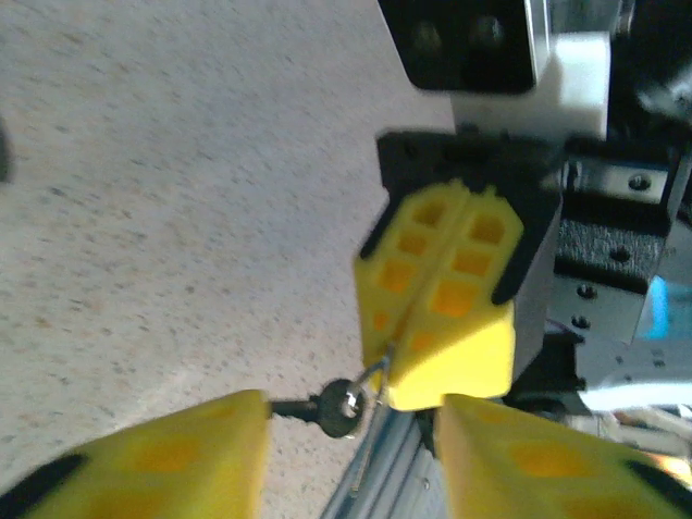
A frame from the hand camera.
Query: I'd like to know the distance between the key at [344, 409] and the table at [161, 217].
Result: About 143 mm.
Query: Estimate how far from the lens pixel [155, 256] is.
Result: It's 203 mm away.
Query: the depth at the table at [161, 217]?
Result: About 207 mm.
Query: How far is the key at [344, 409] from me, looking through this camera?
Result: Roughly 113 mm from the viewpoint.
Query: Give the depth of pixel [54, 325] relative to the camera.
Result: 164 mm or so.
